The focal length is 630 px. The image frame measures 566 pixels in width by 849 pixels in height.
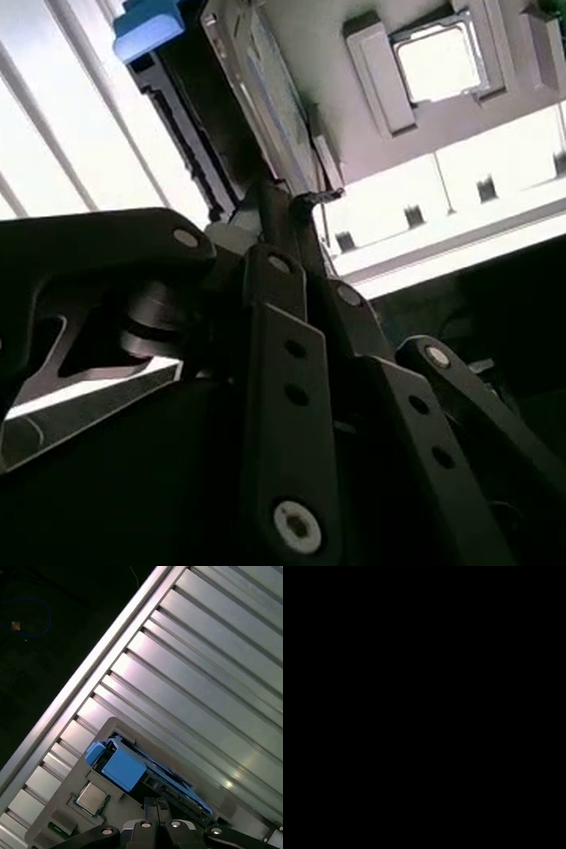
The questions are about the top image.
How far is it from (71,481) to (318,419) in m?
0.032

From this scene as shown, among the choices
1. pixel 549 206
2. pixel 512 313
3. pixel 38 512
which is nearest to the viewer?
pixel 38 512

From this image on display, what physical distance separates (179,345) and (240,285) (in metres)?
0.015

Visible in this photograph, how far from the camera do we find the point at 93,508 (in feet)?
0.208

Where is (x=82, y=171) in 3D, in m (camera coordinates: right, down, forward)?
(-0.107, -0.060, 0.326)

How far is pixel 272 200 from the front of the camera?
0.495 feet

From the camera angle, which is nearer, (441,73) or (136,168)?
(441,73)

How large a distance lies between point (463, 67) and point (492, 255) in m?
0.120

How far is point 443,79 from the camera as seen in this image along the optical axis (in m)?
0.291

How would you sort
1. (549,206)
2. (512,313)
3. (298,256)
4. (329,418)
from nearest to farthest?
(329,418) < (298,256) < (549,206) < (512,313)

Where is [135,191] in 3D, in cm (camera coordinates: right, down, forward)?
(-8.1, -5.0, 33.5)

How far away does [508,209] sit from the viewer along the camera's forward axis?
35.0 cm

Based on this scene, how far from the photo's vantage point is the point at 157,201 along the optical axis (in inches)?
13.34

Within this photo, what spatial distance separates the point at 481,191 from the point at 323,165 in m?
0.107

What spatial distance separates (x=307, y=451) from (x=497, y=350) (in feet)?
3.970

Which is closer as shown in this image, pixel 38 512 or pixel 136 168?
pixel 38 512

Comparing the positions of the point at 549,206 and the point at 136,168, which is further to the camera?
the point at 549,206

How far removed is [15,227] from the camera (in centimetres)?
9.1

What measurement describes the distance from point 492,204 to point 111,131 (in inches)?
8.15

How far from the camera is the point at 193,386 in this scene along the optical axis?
0.283ft

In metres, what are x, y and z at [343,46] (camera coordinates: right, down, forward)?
(0.028, -0.109, 0.289)

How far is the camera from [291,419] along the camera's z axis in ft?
0.259

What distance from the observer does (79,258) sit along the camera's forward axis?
93mm
